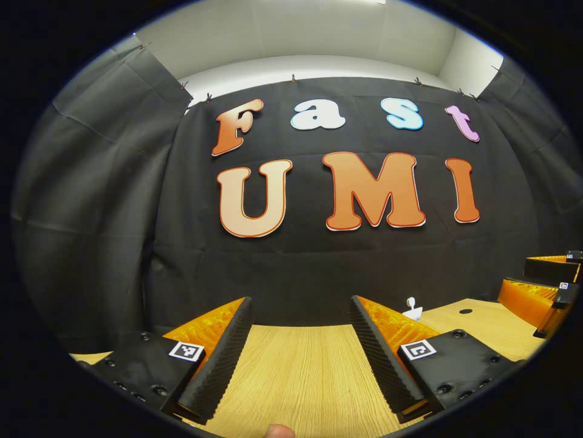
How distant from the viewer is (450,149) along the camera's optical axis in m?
0.65

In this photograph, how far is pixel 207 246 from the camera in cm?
82.3

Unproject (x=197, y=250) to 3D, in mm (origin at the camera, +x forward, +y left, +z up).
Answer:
(827, 445, -164)

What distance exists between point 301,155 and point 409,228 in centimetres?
58.1

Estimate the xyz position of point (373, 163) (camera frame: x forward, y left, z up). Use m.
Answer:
(0.761, -0.355, 0.274)

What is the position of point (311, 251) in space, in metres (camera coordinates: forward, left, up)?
(0.747, -0.077, -0.145)

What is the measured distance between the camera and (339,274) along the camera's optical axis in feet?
2.35

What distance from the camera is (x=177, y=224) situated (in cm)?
86.5

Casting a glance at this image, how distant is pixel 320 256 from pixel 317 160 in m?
0.46

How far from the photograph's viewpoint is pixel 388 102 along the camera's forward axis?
748 millimetres

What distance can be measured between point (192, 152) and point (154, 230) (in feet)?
1.72

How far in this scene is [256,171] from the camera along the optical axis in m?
0.84

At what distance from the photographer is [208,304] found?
775 mm

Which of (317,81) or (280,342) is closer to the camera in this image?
(280,342)

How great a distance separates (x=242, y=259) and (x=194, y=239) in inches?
10.77

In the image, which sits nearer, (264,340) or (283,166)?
(264,340)

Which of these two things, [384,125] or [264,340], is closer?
[264,340]

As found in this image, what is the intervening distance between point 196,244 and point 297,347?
660 millimetres

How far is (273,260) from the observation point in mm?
765

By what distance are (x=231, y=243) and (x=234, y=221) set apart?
0.348 feet

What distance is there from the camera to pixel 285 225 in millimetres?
781
